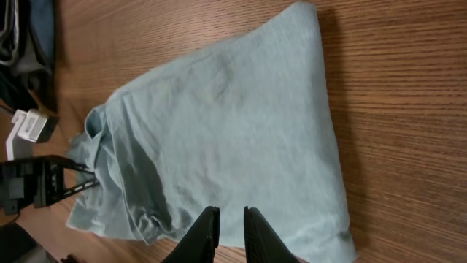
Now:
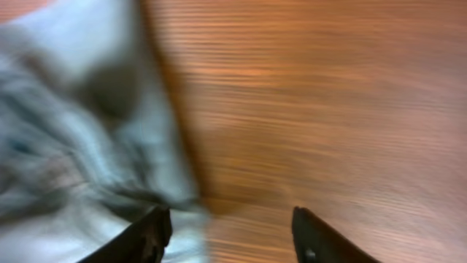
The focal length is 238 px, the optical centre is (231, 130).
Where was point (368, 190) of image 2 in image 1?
out of view
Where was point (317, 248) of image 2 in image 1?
on the gripper
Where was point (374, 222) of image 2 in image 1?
out of view
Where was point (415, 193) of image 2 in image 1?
out of view
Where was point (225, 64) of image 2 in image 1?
[369, 91]
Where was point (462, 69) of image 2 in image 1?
out of view
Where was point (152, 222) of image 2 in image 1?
on the gripper
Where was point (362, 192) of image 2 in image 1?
out of view
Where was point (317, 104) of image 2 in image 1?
out of view
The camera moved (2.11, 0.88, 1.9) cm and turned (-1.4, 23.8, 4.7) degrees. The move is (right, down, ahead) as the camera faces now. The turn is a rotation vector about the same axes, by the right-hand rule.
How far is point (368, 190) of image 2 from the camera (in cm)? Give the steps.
Match in image 1: out of view, so can't triangulate
Depth ~ 15.3 cm
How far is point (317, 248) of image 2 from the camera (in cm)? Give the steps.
Match in image 1: it moves with the camera, so can't triangulate
Depth ~ 7.0 cm
